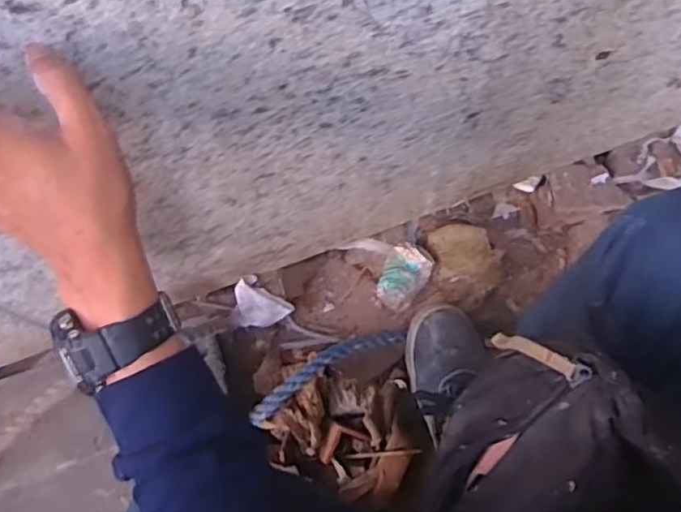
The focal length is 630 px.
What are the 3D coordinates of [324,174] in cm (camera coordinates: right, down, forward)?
(-1.6, -8.3, 63.7)

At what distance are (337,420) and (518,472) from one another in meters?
0.454

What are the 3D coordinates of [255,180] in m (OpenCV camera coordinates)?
(-0.081, -0.072, 0.604)

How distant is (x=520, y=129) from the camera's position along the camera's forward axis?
2.348 feet

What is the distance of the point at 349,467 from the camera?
811 mm

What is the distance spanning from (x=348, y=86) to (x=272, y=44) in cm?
9.6

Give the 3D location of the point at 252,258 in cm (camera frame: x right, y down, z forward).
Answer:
(-11.0, 0.3, 78.8)

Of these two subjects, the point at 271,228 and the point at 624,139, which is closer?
the point at 271,228

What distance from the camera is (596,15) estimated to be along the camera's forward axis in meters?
0.539

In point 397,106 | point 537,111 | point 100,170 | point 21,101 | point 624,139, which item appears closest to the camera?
point 100,170

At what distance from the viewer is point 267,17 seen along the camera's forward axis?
403mm

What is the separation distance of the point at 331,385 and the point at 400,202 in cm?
26.2

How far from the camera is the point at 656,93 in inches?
29.50

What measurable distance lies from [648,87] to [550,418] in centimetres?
50.4

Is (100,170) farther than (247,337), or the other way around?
(247,337)

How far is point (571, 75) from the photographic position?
630mm

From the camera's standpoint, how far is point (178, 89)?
17.26 inches

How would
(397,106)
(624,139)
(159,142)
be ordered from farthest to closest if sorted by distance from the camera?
(624,139) > (397,106) > (159,142)

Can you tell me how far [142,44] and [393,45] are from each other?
0.621 ft

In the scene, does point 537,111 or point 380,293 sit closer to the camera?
point 537,111

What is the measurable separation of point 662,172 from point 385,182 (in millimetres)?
440

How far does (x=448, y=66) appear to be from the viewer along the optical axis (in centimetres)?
53.4

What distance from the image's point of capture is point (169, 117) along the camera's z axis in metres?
0.464
